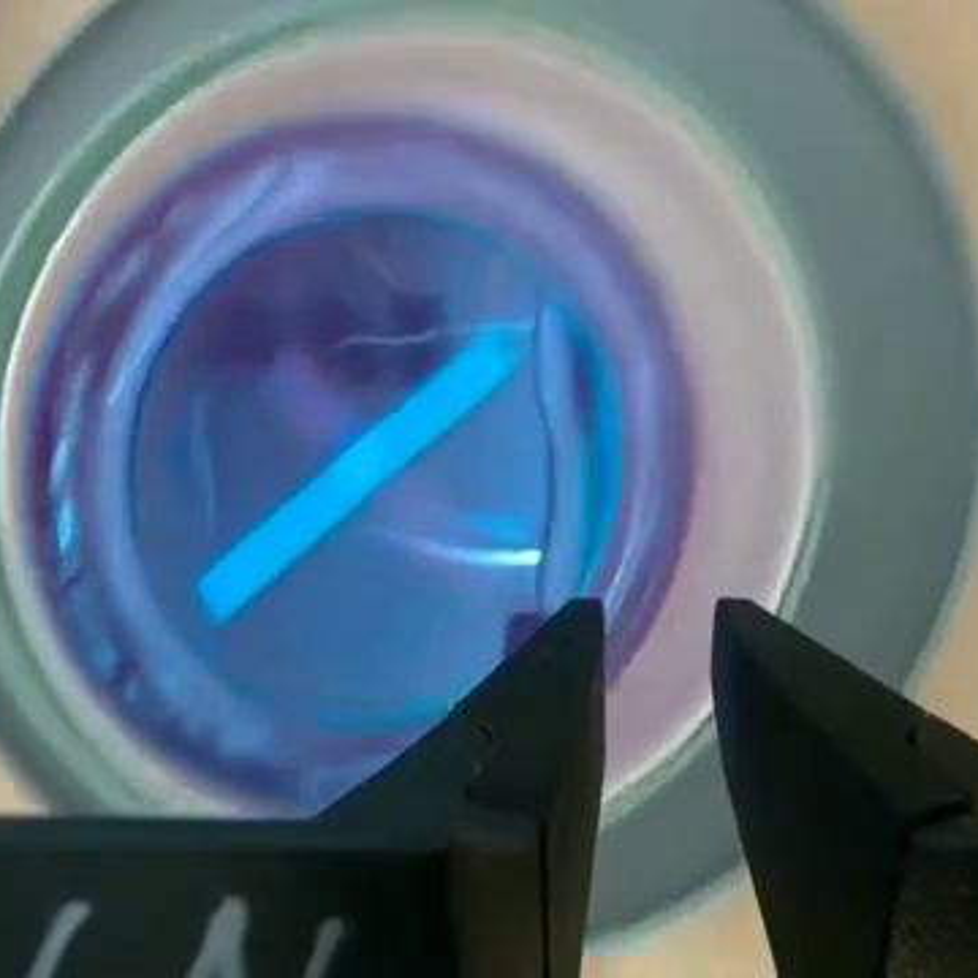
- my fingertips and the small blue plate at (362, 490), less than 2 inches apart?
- Nope.
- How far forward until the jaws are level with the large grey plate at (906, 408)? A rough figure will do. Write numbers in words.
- Four inches.
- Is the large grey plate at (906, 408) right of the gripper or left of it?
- Right.
